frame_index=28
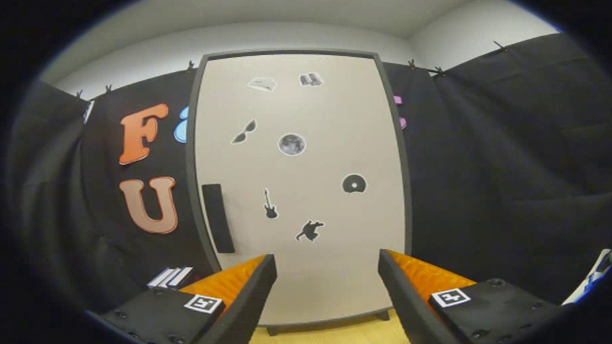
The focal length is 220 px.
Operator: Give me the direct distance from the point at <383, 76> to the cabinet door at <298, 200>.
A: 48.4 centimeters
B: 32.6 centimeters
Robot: B: 32.6 centimeters
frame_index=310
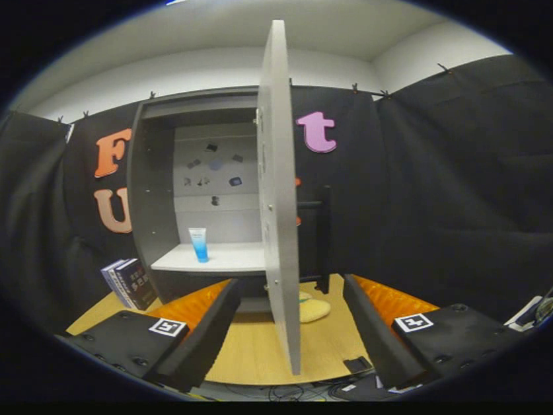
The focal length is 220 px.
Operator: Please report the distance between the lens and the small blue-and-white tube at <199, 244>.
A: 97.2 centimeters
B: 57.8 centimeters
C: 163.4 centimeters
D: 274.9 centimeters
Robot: B: 57.8 centimeters
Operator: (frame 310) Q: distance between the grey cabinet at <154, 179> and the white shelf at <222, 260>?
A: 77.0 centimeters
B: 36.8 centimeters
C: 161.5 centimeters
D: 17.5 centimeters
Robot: B: 36.8 centimeters
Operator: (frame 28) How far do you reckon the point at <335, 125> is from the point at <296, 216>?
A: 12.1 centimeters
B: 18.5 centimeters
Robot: B: 18.5 centimeters
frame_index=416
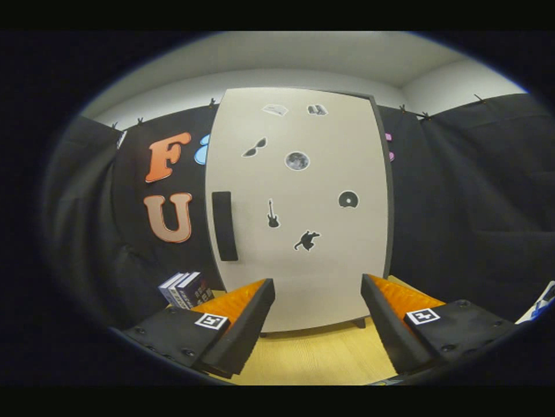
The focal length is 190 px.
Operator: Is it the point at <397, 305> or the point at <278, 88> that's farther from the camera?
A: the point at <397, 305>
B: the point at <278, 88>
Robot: B: the point at <278, 88>
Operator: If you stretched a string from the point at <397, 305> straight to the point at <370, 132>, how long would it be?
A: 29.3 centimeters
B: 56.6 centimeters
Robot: A: 29.3 centimeters
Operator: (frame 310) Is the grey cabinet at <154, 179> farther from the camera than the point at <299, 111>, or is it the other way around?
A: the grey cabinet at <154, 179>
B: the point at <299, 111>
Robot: B: the point at <299, 111>
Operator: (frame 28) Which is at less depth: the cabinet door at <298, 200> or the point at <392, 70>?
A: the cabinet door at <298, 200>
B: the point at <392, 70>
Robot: A: the cabinet door at <298, 200>
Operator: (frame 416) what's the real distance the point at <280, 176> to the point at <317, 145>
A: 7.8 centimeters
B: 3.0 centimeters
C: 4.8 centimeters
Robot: A: 7.8 centimeters
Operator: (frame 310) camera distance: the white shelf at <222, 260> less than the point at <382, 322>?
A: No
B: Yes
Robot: A: No
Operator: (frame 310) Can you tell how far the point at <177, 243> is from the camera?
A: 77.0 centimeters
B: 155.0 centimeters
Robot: A: 77.0 centimeters
